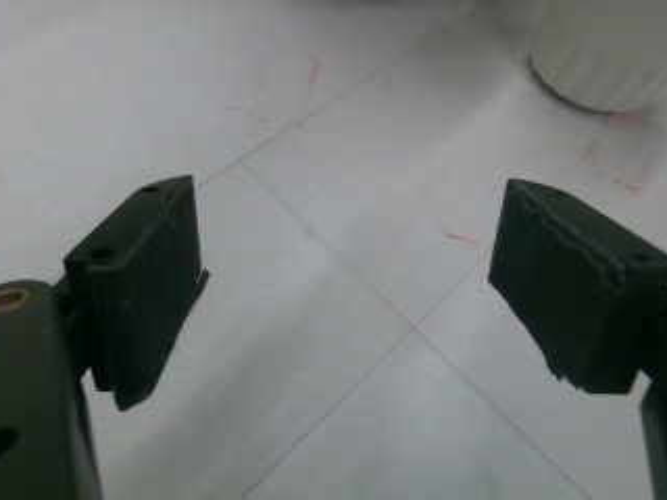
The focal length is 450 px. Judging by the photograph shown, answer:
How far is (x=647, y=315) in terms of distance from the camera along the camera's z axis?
0.08 m

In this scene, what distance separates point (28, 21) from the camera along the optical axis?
20.5 centimetres

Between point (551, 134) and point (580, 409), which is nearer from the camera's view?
point (580, 409)

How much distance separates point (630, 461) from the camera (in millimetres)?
141

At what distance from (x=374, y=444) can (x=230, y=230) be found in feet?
0.29

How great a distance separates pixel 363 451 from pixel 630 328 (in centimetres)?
8.4

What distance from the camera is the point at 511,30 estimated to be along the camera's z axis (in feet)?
0.77

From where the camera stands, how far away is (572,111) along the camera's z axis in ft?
0.70

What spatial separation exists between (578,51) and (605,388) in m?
0.16

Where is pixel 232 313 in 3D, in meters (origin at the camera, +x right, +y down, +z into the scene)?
(-0.034, 0.021, 0.150)

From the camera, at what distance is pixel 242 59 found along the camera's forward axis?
0.682 ft

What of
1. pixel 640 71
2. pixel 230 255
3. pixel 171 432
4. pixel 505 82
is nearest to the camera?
pixel 171 432

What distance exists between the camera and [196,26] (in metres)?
0.22

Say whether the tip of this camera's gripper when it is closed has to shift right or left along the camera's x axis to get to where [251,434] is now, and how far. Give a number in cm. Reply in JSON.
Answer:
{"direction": "left", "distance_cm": 2.5}

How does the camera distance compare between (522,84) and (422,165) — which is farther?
(522,84)

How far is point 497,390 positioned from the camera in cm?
14.7

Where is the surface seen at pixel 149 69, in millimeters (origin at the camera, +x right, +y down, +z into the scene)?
(-83, -81, 199)

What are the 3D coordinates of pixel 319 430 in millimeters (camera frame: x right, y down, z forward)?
(-4, 54, 135)

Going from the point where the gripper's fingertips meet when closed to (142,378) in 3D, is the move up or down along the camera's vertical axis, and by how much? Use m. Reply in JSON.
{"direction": "down", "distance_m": 0.028}

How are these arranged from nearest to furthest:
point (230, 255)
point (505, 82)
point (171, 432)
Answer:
point (171, 432) < point (230, 255) < point (505, 82)

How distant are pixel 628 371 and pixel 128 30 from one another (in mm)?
233

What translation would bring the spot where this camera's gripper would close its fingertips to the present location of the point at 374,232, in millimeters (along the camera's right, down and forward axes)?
(14, -2, 63)

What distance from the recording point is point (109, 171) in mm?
170

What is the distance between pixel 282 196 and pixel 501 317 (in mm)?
91

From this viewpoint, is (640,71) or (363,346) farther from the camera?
(640,71)

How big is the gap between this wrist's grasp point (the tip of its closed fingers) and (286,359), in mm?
56

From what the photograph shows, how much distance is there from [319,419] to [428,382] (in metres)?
0.04
